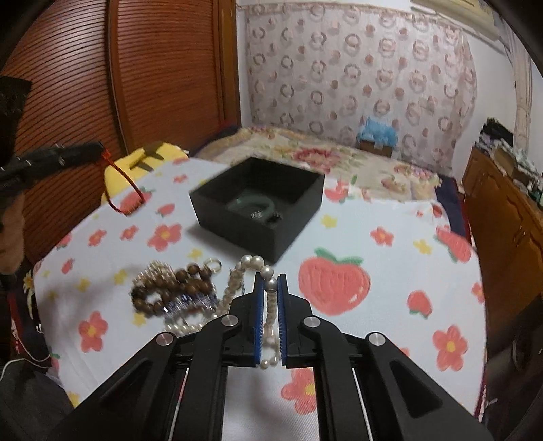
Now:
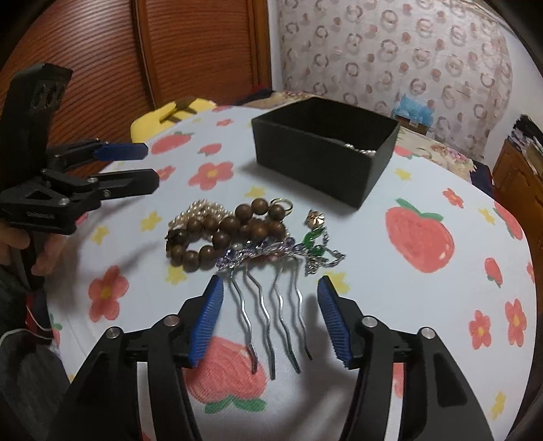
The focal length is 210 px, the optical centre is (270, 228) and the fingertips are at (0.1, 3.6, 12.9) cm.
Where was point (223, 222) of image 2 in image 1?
[167, 283]
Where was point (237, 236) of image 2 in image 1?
[177, 292]
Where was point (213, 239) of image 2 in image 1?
[162, 295]
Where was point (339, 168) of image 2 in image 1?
[253, 234]
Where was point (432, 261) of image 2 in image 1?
[340, 305]
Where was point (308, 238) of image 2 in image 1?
[227, 294]
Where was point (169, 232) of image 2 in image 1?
[133, 289]
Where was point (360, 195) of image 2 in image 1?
[273, 254]
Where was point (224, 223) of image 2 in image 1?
[168, 284]
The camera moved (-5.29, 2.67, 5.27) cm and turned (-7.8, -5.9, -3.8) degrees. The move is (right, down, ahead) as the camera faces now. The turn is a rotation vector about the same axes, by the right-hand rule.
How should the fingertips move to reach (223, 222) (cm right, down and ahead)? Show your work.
Same point in image 1: (167, 283)
Lens distortion: too large to triangulate
Depth by eye ≈ 15.4 cm
Right of the camera ≈ -3.6 cm
Down from the camera ≈ -0.5 cm
From the fingertips = (right, down, depth) − fingertips = (-3.6, -0.5, 15.4) − (0.1, 3.6, 12.9) = (-3.7, -4.1, 2.5) cm
Between the fingers? no
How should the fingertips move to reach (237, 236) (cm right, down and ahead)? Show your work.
Same point in image 1: (177, 292)
Lens distortion: too large to triangulate
Depth by eye ≈ 15.8 cm
Right of the camera = (x − centre x) × depth / focal length = (237 − 270) × 15.8 / 210 = -2.5 cm
Down from the camera = (y − centre y) × depth / focal length = (236 − 228) × 15.8 / 210 = 0.6 cm
From the fingertips = (right, down, depth) − fingertips = (-2.5, 0.6, 15.8) − (0.1, 3.6, 12.9) = (-2.6, -3.0, 2.9) cm
Between the fingers? no
